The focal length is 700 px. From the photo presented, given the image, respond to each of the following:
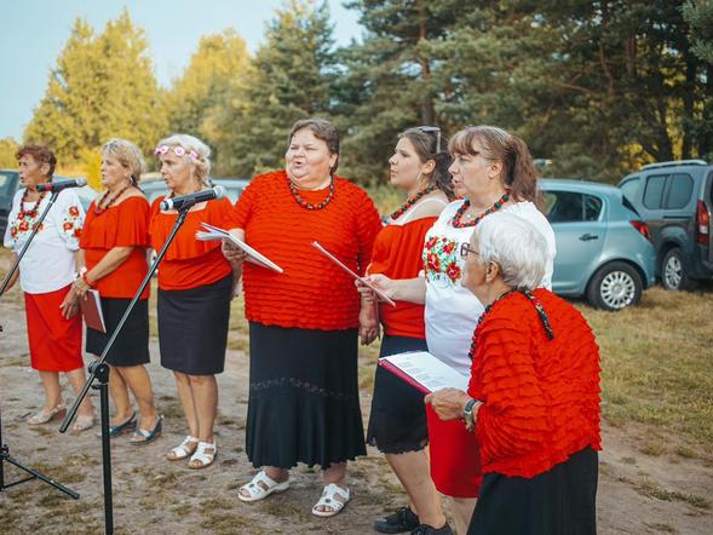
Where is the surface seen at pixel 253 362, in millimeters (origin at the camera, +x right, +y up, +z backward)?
(-554, -512, -3753)

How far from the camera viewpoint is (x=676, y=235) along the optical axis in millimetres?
10818

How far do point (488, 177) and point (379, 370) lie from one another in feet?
3.59

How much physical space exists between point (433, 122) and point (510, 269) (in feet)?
81.0

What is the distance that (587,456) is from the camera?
2.20m

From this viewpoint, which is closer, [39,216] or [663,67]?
[39,216]

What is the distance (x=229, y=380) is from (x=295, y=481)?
247cm

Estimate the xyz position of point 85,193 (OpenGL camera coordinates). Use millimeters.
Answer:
(-5594, 1536, -14359)

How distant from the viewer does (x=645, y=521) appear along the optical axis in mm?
3835

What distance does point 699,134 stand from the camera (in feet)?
44.7

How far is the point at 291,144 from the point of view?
3.73 meters

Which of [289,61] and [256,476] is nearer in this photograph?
[256,476]

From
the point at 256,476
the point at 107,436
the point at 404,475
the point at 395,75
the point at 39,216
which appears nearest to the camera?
the point at 107,436

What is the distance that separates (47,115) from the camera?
113 ft

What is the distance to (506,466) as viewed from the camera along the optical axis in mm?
2098

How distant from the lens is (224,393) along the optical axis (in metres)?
6.09

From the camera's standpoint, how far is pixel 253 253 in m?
3.25

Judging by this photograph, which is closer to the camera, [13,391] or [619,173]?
[13,391]

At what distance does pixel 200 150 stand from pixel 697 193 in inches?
338

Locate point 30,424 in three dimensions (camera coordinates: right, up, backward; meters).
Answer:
(-2.37, -1.14, -5.06)

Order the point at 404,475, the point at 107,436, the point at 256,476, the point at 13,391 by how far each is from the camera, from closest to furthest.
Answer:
the point at 107,436, the point at 404,475, the point at 256,476, the point at 13,391

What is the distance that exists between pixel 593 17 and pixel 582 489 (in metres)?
17.1

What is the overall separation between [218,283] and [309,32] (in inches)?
1115
